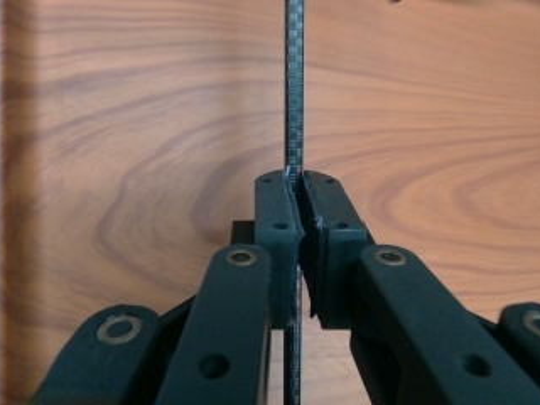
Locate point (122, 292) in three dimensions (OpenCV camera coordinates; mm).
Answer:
(-44, 27, 109)

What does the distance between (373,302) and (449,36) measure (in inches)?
6.60

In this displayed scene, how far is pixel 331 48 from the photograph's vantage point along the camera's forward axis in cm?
15.1

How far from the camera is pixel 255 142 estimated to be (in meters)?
0.132

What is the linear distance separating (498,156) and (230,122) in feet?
0.463

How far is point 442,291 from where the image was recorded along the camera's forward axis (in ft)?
0.208

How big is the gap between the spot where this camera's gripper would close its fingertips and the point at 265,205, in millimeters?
27

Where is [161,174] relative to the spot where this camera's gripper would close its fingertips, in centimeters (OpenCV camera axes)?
(-4.5, -1.1, 0.7)

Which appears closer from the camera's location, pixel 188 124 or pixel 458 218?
pixel 188 124

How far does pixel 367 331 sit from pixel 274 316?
0.065 feet

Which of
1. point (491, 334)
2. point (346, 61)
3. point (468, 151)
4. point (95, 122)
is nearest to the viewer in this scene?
point (491, 334)

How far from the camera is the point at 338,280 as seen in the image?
0.079 metres

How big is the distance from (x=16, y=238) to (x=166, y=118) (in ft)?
0.184

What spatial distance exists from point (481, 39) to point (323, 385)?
187 millimetres

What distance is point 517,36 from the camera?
0.203m

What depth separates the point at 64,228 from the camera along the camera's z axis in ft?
0.347

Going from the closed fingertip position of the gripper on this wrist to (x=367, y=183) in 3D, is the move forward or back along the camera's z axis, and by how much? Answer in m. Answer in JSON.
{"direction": "forward", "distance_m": 0.038}

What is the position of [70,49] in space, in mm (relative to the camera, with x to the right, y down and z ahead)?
(-62, -47, 113)

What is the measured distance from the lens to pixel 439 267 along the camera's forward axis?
6.27 inches

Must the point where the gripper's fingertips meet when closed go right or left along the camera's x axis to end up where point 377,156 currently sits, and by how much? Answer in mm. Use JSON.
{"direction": "right", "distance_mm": 35}

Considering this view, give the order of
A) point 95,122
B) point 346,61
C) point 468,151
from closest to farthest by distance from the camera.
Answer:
point 95,122, point 346,61, point 468,151

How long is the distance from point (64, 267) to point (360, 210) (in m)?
0.105

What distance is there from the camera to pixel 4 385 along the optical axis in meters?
0.091

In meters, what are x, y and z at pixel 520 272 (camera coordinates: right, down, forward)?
(0.124, 0.035, 0.180)

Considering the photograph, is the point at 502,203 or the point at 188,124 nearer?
the point at 188,124

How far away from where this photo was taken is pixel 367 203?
148 millimetres

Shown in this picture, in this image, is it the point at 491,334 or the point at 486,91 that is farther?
the point at 486,91
